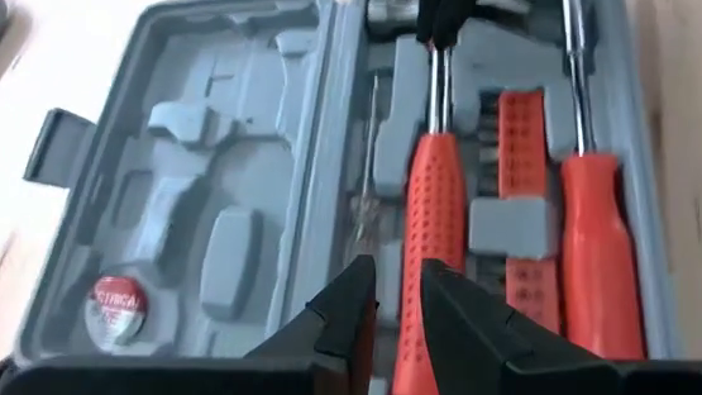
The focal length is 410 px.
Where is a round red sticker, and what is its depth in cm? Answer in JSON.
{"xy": [117, 307], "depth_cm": 18.6}
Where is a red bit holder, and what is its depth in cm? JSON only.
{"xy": [521, 191], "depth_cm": 16.3}
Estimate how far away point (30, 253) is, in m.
0.230
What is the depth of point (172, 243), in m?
0.191
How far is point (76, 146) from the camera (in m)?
0.205
